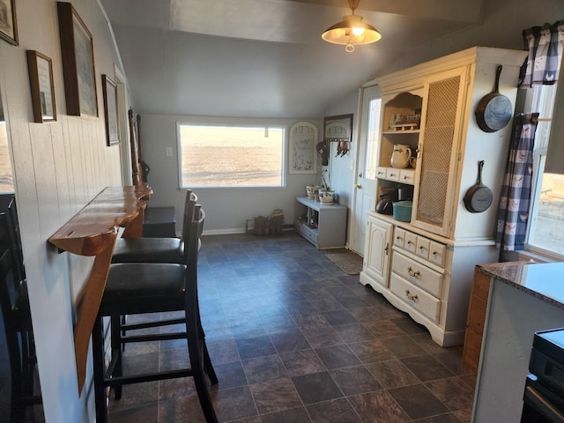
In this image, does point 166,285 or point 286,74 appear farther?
point 286,74

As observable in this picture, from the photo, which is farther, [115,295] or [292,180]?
[292,180]

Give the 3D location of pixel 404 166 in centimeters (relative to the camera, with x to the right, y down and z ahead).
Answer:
(105, -38, 306)

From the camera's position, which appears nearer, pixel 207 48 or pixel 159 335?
pixel 159 335

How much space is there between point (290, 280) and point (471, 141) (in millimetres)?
2116

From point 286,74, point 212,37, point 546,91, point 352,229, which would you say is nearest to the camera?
point 546,91

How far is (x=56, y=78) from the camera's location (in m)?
1.28

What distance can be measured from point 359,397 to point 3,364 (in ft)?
5.94

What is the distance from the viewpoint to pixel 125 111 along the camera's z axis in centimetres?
327

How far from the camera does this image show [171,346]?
2.46 metres

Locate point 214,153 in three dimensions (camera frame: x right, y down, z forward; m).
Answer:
(-1.00, -0.86, 5.32)

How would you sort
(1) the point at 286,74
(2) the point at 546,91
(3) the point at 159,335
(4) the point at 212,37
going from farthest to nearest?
(1) the point at 286,74
(4) the point at 212,37
(2) the point at 546,91
(3) the point at 159,335

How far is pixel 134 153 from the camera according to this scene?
3.80 metres

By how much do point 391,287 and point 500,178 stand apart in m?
1.24

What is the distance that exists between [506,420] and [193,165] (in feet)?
15.2

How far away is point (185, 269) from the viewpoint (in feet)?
5.54

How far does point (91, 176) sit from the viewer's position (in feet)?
5.83

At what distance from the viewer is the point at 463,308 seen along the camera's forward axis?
101 inches

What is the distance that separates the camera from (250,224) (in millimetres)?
5566

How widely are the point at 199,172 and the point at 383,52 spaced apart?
3025 millimetres

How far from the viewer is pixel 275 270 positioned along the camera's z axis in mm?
3939

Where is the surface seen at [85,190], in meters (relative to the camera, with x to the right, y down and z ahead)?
(-0.89, -0.09, 1.61)

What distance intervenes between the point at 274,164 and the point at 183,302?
13.6ft
